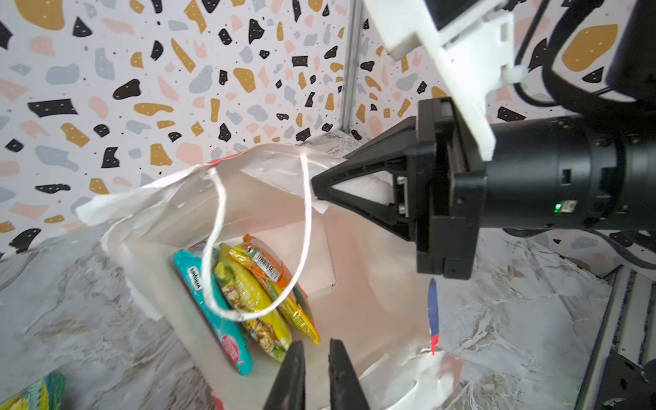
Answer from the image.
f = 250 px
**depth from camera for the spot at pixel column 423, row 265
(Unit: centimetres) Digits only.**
14.5

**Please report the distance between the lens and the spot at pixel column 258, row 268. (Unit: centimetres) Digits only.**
26.8

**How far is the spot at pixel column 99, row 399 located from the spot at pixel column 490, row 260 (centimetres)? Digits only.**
63.4

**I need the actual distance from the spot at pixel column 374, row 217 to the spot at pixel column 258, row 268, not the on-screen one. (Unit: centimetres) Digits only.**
15.2

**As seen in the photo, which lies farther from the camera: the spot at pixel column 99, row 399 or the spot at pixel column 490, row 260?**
spot at pixel column 490, row 260

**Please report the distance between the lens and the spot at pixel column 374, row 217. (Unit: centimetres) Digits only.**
17.8

